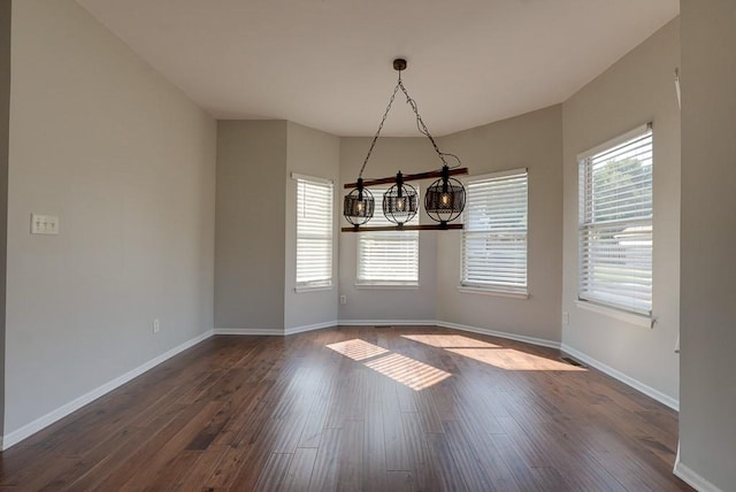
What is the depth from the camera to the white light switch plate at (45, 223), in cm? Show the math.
Opposite edges: (31, 224), (59, 224)
Actual size parallel to the image plane ≈ 17.4 cm
Size in pixels = 59 - 31 = 28 px
Focal length ≈ 380 px
Distance = focal length * actual size / size in pixels = 380 * 17.4 / 28 = 236.1 cm
